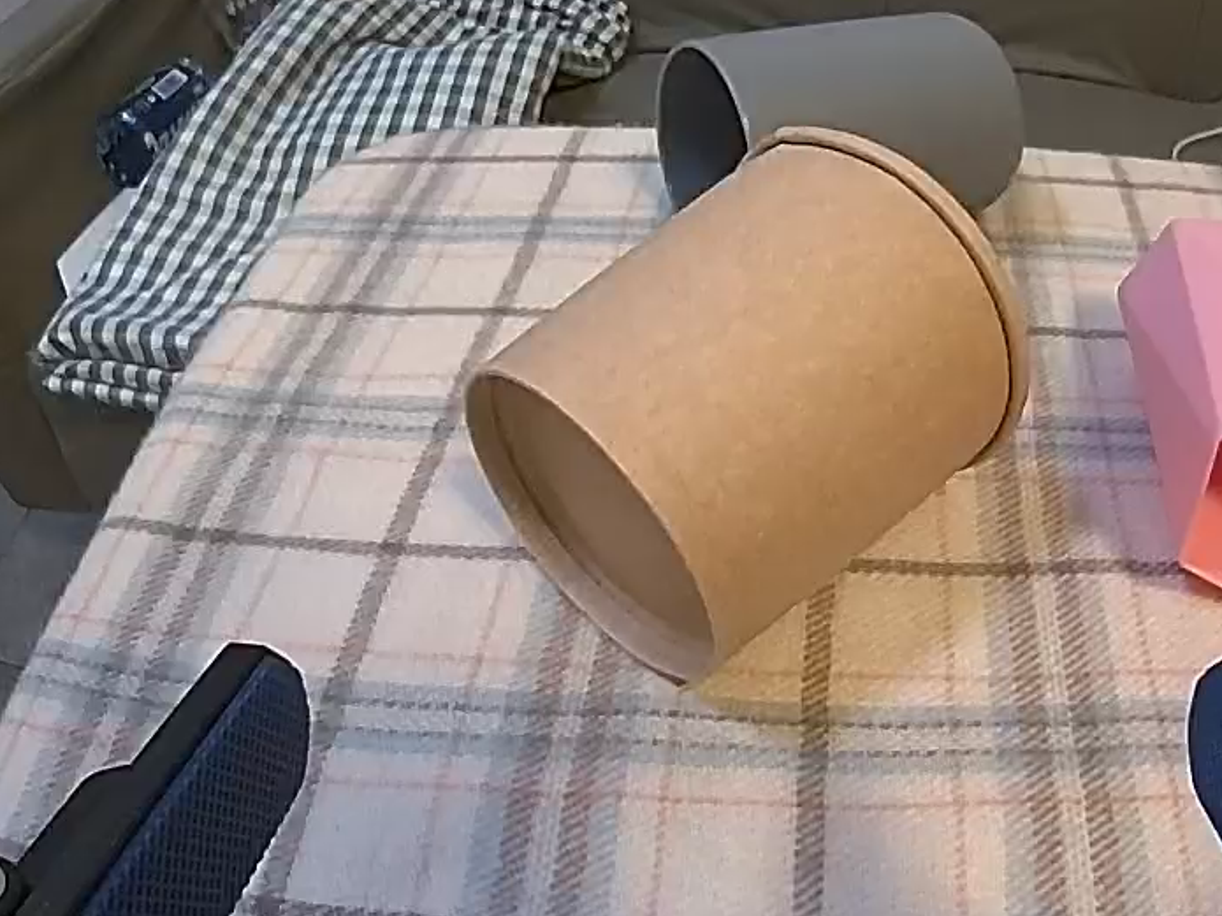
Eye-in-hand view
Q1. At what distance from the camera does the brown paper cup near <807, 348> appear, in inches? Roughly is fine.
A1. 8

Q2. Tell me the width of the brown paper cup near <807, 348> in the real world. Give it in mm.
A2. 71

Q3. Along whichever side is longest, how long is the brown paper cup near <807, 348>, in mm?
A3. 118

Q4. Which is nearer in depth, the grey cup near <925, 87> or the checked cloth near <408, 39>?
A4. grey cup

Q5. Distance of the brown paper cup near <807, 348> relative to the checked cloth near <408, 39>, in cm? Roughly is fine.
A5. 72

